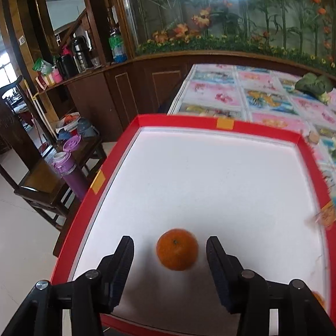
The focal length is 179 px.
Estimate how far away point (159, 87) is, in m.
1.264
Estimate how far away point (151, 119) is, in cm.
25.8
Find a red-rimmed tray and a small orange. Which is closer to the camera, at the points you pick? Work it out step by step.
Red-rimmed tray: at (97, 183), depth ≈ 18.4 cm
Small orange: at (177, 249), depth ≈ 12.2 cm
Depths: 12.2 < 18.4
Closer to the camera: small orange
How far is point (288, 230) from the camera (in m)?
0.152
